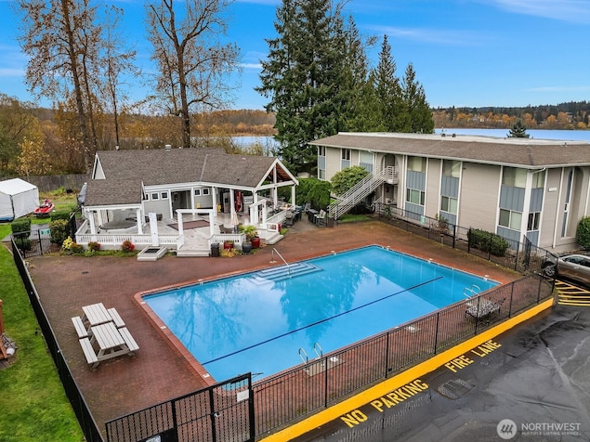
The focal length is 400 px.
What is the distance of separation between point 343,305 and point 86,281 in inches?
462

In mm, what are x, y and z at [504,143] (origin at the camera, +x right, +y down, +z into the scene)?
(12641, -4691, 24457)

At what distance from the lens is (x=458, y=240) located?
82.9ft

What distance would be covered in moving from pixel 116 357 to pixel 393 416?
27.0ft

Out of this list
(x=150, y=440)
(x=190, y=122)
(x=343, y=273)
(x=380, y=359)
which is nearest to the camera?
(x=150, y=440)

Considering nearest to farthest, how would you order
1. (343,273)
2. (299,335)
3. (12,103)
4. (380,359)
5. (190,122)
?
(380,359)
(299,335)
(343,273)
(190,122)
(12,103)

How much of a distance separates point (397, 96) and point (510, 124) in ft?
66.4

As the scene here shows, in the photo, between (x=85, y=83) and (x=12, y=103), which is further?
(x=12, y=103)

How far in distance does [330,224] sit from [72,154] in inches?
1524

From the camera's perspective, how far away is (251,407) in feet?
28.3

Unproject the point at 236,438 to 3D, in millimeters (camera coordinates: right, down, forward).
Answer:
(-1260, 4691, 8696)

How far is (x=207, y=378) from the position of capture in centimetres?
1143

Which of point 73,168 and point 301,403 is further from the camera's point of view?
point 73,168

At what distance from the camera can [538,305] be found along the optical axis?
1580cm

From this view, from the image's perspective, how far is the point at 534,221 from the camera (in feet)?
71.8

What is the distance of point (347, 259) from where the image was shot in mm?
22970

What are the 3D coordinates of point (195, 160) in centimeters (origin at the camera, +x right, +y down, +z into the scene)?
(-750, -459, 3050)

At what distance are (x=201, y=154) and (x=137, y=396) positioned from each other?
23.3 meters

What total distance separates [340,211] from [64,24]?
2578cm

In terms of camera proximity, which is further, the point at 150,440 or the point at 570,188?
the point at 570,188

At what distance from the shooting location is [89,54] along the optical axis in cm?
3481

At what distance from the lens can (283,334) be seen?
47.7 feet

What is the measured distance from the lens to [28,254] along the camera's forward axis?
22388mm
